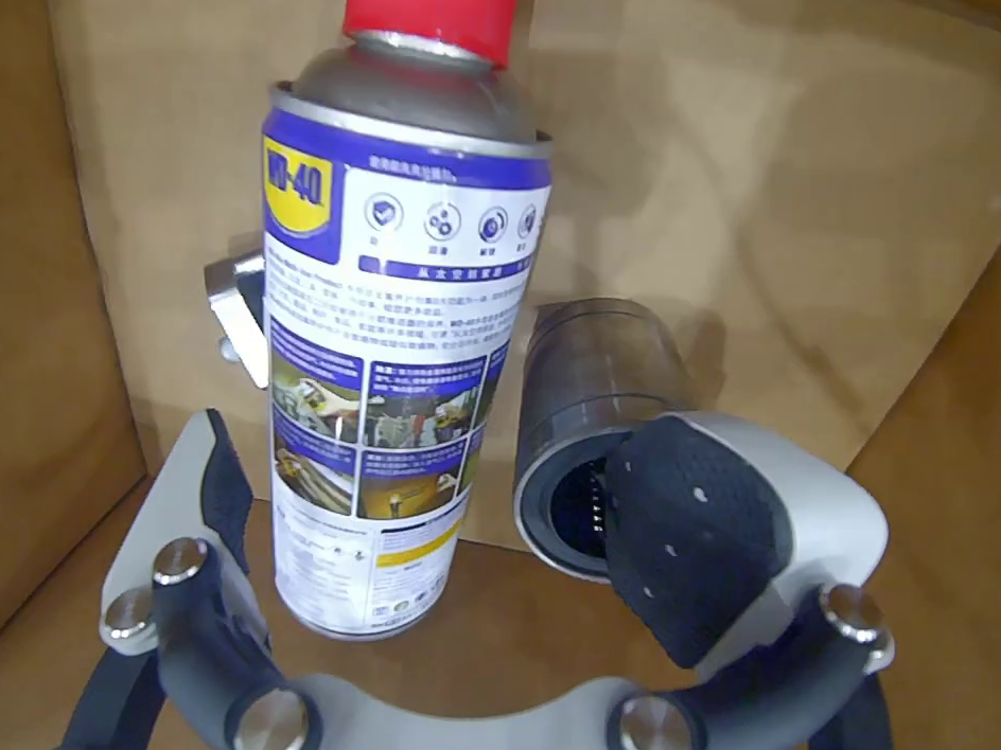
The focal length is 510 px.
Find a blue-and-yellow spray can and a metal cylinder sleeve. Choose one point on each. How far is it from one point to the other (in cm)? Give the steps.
Blue-and-yellow spray can: pixel (398, 354), depth ≈ 10.7 cm
Metal cylinder sleeve: pixel (583, 407), depth ≈ 11.7 cm
Gap in the image plane ≈ 4.3 cm
Depth gap = 11.7 - 10.7 = 1.0 cm
Straight-line distance = √(gap in the image plane² + depth gap²) = √(4.3² + 1.0²) = 4.4 cm
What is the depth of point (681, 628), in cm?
8.9
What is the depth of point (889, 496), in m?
0.17
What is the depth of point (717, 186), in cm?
14.1
